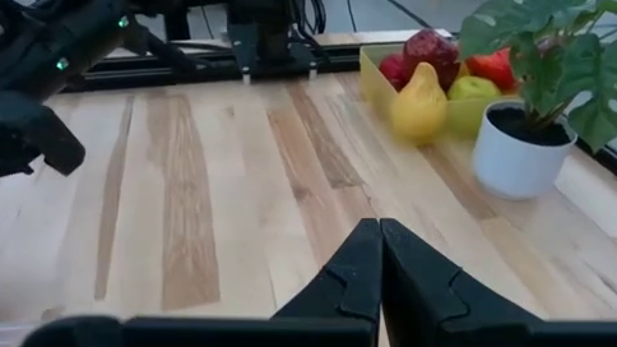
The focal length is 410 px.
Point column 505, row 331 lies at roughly 3.9 cm from the camera.
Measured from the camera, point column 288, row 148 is 52.4 cm away.
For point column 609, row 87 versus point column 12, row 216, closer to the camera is point column 609, row 87.
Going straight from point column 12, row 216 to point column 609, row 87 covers 55.4 cm.
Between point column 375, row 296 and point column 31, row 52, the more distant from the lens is point column 31, row 52.
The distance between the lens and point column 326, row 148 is 52.6 cm.
